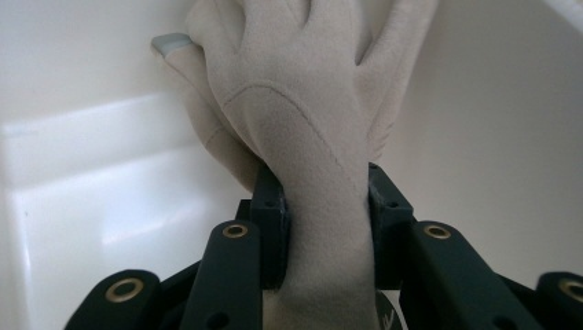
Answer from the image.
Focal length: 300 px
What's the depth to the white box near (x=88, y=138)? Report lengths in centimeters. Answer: 20.0 cm
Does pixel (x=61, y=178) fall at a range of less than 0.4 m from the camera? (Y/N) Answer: Y
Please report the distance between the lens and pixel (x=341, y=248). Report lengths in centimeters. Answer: 7.8 cm
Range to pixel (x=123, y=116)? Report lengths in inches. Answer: 8.3 in
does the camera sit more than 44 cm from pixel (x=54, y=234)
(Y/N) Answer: N
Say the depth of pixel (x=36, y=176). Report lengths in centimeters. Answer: 18.5 cm
